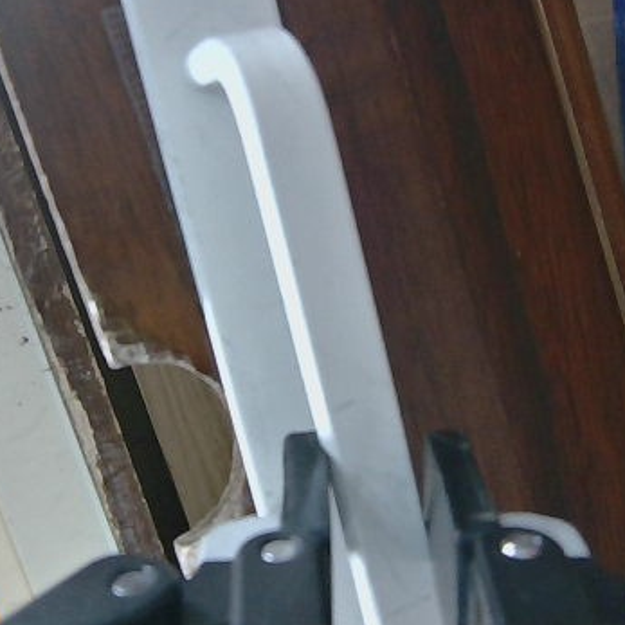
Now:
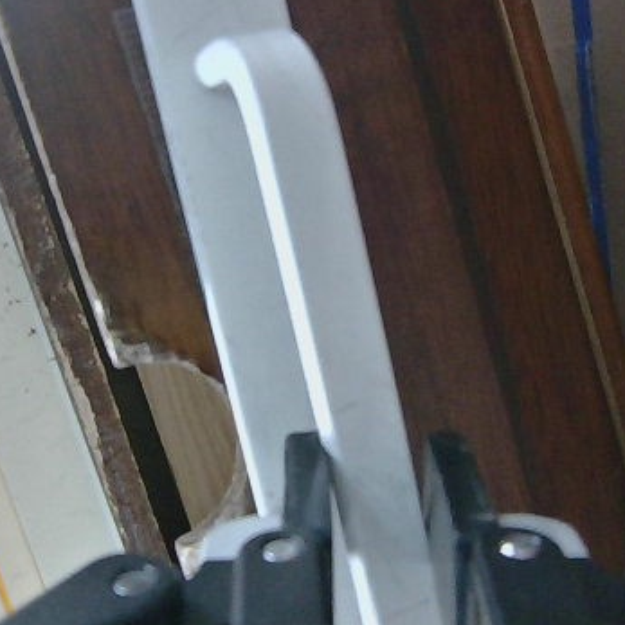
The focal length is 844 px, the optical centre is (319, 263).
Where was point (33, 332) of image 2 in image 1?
[25, 341]
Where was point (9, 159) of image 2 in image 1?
out of view
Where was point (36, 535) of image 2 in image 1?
[32, 561]
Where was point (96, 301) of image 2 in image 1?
[90, 303]
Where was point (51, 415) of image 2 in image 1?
[46, 430]
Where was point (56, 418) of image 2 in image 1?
[52, 434]
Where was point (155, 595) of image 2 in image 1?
on the gripper
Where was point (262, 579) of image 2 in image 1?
on the gripper
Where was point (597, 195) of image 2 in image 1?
out of view
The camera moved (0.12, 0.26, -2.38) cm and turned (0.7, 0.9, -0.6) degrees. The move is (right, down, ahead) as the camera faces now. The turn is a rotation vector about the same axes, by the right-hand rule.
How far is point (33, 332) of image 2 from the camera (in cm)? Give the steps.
In image 1: (25, 341)
Lens distortion: small
Corrected for the turn = (25, 341) rotated by (-0.7, -0.9, 0.6) degrees = (9, 349)
Shift in x = 9 - 33 = -24 px
Pixels from centre = 9 - 319 = -310 px
Depth = (focal length × move right - pixels from centre × move ahead) / shift = (844 × 0.12 - (-310) × (-2.38)) / (-24) = (101.28 - 737.8) / (-24) = -636.52 / (-24) = 26.5 cm
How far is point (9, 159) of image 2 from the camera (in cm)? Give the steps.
In image 1: out of view, so can't triangulate
Estimated depth ≈ 26.8 cm
